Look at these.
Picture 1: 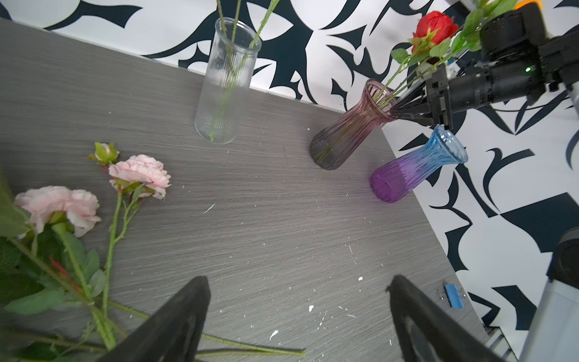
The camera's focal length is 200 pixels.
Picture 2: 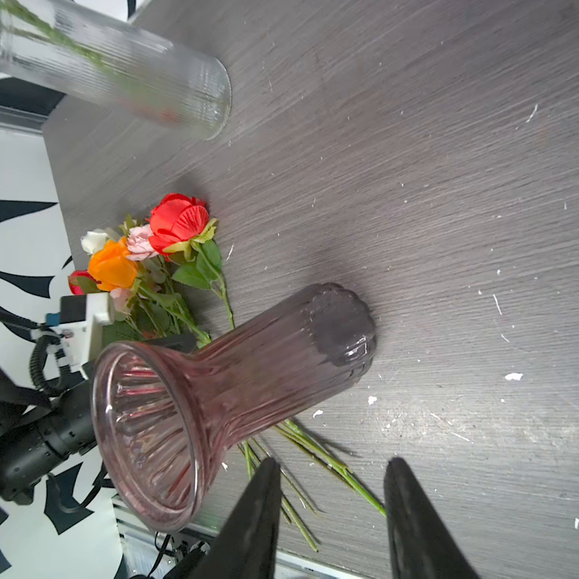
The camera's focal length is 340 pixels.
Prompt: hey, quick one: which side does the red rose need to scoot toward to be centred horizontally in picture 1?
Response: Left.

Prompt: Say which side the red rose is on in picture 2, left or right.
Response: Left.

